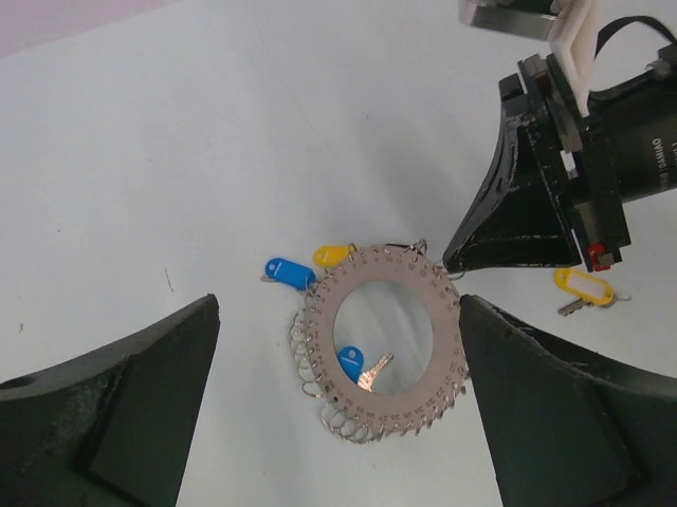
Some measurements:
To guard the yellow key located at (577,282) against a sideways collision with the blue key tag located at (351,358), on which side of the yellow key located at (577,282) should a bumper go, right or left?

Left

If someone wants to set a spoon beside the yellow key located at (577,282) on the same side as the gripper, which side, left or right, in the camera's view should they use?

Left

